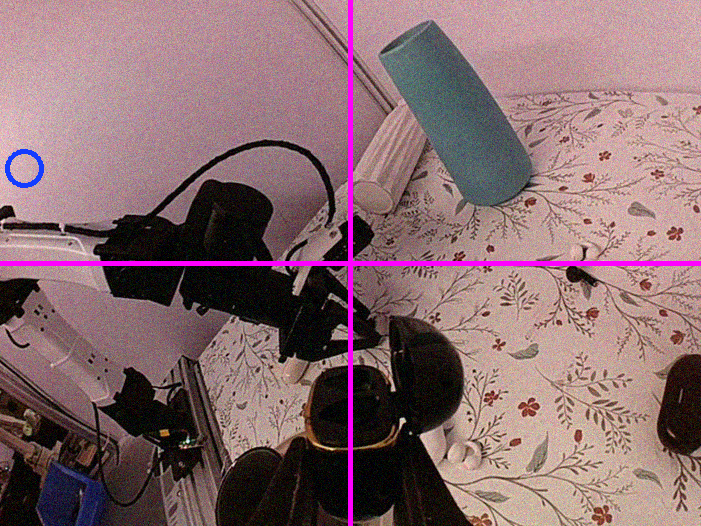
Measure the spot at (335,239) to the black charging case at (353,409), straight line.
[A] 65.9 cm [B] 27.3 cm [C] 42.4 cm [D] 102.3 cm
B
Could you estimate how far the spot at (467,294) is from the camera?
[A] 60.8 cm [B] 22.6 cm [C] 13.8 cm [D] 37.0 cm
D
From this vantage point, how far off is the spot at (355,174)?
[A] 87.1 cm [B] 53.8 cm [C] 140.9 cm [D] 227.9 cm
B
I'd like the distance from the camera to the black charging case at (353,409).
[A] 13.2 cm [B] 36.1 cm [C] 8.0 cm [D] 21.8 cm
C
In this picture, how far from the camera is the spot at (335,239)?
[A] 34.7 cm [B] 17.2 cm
A
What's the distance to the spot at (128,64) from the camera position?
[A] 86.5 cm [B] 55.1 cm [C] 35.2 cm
B
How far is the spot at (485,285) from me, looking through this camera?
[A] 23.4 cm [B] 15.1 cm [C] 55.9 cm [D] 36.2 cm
D
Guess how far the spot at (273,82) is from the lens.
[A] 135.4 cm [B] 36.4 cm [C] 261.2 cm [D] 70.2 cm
D
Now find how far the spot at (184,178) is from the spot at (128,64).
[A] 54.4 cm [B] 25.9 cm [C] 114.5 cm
B
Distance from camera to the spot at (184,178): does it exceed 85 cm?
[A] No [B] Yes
A
